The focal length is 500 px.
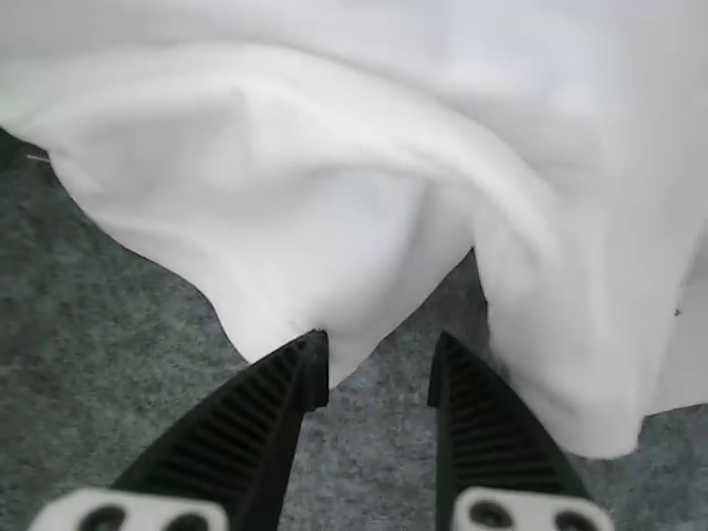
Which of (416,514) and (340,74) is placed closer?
(340,74)

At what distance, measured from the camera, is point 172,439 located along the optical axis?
0.295ft

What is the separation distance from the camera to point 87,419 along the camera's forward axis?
0.172m

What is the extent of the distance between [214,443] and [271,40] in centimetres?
8.3

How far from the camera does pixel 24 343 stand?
0.519 feet

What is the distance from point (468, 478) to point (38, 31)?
5.14 inches

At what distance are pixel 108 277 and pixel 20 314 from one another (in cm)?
3.4

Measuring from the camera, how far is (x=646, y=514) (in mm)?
186

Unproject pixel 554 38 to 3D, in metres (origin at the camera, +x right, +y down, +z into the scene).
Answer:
(0.043, -0.052, 0.114)

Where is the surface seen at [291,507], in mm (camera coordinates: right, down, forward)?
(-28, 92, 190)

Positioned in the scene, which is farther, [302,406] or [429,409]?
[429,409]

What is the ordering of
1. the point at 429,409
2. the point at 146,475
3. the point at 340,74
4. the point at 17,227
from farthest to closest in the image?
the point at 429,409 > the point at 17,227 > the point at 340,74 > the point at 146,475

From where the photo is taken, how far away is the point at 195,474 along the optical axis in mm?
83

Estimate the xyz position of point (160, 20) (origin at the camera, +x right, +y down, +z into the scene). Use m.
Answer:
(-0.045, -0.054, 0.109)

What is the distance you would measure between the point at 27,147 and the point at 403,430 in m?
0.139

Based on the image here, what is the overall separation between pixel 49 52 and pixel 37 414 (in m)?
0.123

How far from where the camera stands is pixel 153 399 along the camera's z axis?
167 mm

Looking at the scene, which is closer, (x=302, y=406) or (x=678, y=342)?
(x=302, y=406)

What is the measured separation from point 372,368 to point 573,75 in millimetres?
99

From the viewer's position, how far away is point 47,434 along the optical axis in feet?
0.578

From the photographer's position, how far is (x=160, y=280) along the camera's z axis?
0.478ft

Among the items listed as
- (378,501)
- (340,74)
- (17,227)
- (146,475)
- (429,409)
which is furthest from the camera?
(378,501)

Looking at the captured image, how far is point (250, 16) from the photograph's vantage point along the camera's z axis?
0.108 metres
